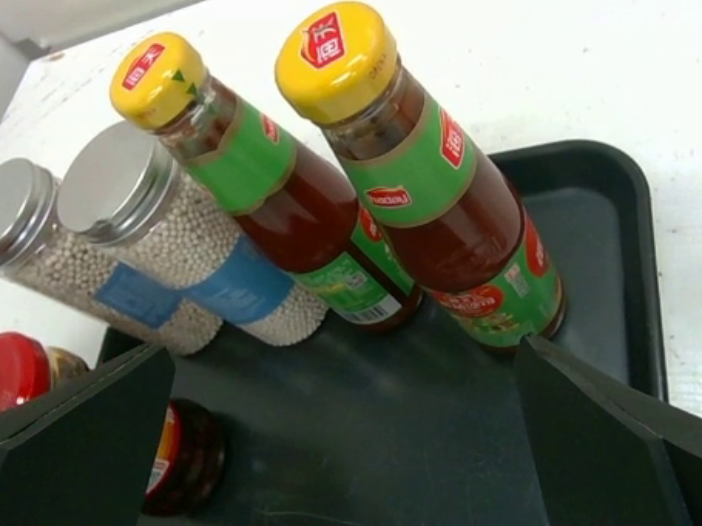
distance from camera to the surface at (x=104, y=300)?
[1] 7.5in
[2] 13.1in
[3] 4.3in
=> 2
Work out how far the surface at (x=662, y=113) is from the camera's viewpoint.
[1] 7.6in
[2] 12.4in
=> 2
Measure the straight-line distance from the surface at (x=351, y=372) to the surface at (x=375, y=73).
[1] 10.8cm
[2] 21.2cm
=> 2
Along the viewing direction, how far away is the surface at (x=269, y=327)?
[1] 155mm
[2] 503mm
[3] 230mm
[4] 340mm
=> 4
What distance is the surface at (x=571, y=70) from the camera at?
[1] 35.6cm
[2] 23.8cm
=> 1
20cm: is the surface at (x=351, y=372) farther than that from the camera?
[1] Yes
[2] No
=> 1
